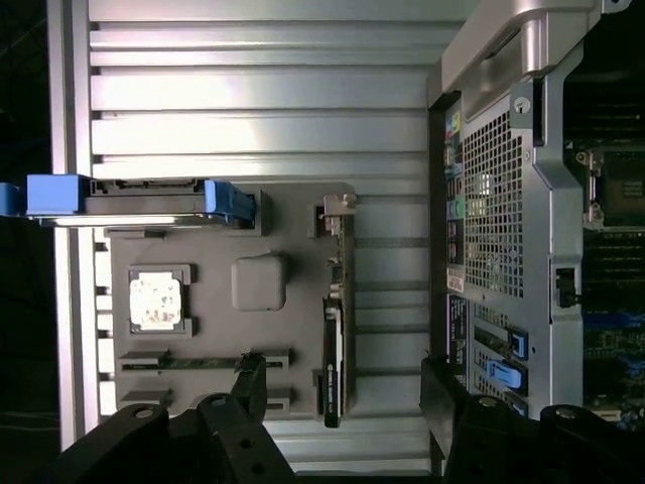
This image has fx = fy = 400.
Query: Distance of pixel (604, 19) from the lens? Round it.
Result: Around 20 cm.
Query: Say the depth of pixel (258, 49). Round it.
Result: Around 36 cm.
Query: What's the z-distance of pixel (593, 254) from the camera? Round it.
Result: Around 35 cm.
Query: Tell me how far into the scene pixel (323, 442) sits, measured from the camera. Round it.
Result: Around 37 cm.
Query: Is it pixel (130, 427) or pixel (141, 183) that's farther from the camera?
Result: Pixel (141, 183).
Query: What is the distance between the camera and pixel (146, 27)? Round it.
Result: Around 36 cm.
Query: how far between pixel (593, 254) and pixel (146, 27)
Round it.
Result: Around 45 cm.
